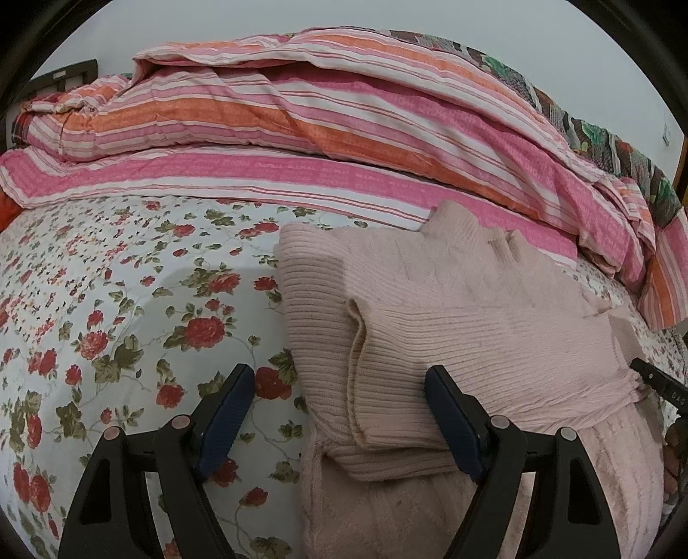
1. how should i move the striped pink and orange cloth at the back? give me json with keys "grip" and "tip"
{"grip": "pinch a loose fold gently but firmly", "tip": "lift it slowly so it doesn't drag the other fabric along"}
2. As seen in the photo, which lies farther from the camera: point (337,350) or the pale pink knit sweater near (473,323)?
The pale pink knit sweater near (473,323), by depth.
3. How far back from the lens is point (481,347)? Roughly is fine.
The camera is 14 centimeters from point (481,347).
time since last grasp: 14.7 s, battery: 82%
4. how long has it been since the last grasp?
14.7 s
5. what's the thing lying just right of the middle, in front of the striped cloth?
a pale pink knit sweater
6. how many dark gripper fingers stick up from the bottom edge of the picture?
two
